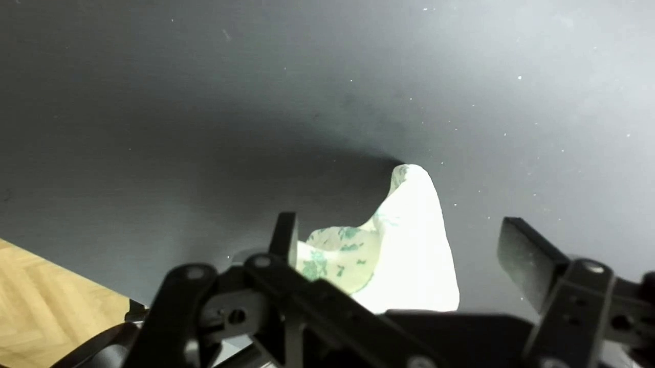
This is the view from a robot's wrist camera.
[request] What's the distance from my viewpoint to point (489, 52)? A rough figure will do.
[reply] ~0.38 meters
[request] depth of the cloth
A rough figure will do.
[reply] ~0.24 meters
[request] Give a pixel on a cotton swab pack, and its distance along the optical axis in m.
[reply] Not visible
